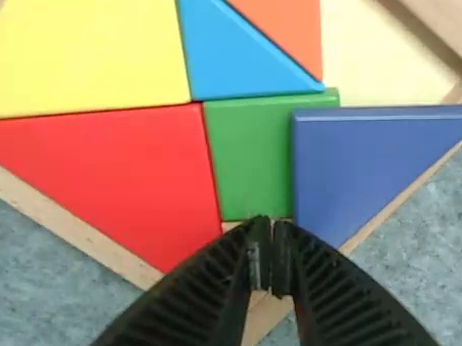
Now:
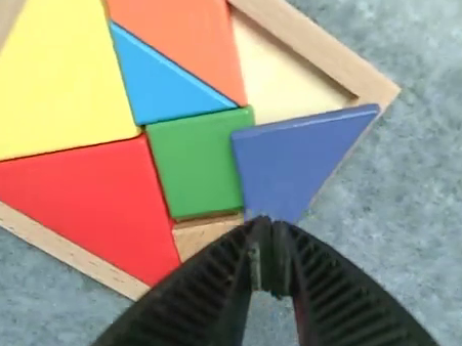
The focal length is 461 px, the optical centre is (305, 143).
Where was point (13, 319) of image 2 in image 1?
[12, 308]
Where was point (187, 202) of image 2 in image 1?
[242, 194]
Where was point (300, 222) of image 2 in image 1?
[374, 225]
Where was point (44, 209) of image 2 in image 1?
[60, 183]
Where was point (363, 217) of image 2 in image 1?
[455, 225]
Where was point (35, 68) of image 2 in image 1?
[62, 0]
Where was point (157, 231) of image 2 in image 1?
[203, 224]
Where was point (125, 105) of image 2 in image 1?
[175, 60]
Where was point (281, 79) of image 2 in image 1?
[377, 42]
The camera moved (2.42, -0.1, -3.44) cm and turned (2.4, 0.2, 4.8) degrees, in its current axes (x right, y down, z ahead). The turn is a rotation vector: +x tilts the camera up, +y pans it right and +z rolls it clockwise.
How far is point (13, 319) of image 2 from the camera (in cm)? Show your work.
Same point in image 1: (12, 308)
Lens distortion: small
Corrected for the turn = (12, 308) rotated by (-2.4, -0.2, -4.8) degrees = (21, 355)
Parallax in y = 355 - 319 = 36 px
Pixels from centre = 355 - 143 = 212 px
Depth = (focal length * move down - pixels from centre * move ahead) / parallax = (461 * (-0.1) - 212 * (-3.44)) / 36 = (-46.1 - (-729.28)) / 36 = 683.18 / 36 = 19.0 cm
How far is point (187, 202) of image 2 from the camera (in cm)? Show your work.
Same point in image 1: (242, 194)
Lens distortion: small
Corrected for the turn = (242, 194) rotated by (-2.4, -0.2, -4.8) degrees = (245, 219)
Parallax in x = 245 - 187 = 58 px
Pixels from centre = 245 - 305 = -60 px
Depth = (focal length * move right - pixels from centre * move ahead) / parallax = (461 * 2.42 - (-60) * (-3.44)) / 58 = (1115.62 - 206.4) / 58 = 909.22 / 58 = 15.7 cm
